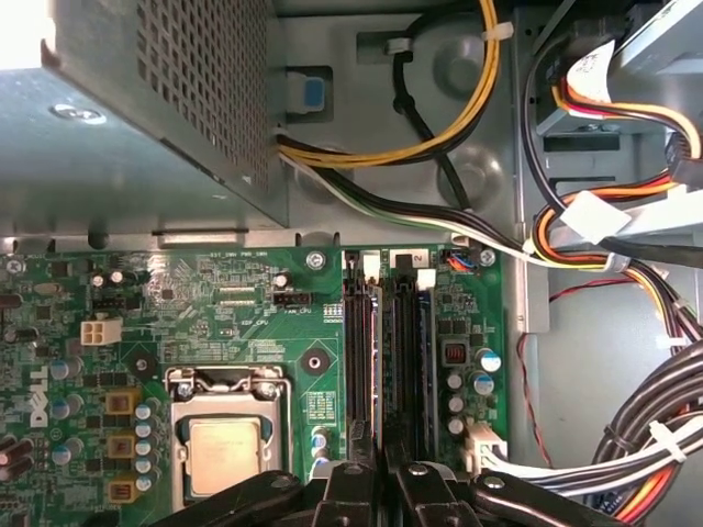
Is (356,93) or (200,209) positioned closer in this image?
(200,209)

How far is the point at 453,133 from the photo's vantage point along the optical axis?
0.154 meters

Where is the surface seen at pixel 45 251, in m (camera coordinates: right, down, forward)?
(-0.137, -0.008, 0.194)

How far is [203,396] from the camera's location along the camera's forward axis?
18.1 cm

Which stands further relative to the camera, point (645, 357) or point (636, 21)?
point (645, 357)

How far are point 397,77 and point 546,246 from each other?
3.94 inches

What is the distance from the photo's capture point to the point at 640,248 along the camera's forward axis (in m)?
0.121

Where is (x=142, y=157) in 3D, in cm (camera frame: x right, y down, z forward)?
(-3.9, -2.1, 8.1)

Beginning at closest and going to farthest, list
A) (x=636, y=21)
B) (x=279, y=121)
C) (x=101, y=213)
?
(x=636, y=21) → (x=101, y=213) → (x=279, y=121)

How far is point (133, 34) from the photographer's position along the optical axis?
0.208 feet

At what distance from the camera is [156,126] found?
0.232 feet

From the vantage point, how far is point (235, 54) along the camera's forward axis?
11.9 cm

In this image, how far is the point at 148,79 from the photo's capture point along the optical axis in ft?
0.223

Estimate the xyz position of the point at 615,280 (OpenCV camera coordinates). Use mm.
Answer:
(121, 5, 196)

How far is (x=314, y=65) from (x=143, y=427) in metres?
0.175

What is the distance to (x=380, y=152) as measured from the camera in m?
0.197

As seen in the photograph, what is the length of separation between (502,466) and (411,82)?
16.5 cm

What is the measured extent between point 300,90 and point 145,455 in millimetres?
173

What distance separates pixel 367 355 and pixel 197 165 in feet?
0.336

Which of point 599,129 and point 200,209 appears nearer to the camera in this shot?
point 200,209

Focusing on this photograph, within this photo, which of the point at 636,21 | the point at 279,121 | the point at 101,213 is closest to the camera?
the point at 636,21

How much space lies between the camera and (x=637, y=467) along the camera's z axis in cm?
12.8

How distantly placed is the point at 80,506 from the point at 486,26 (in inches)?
9.64
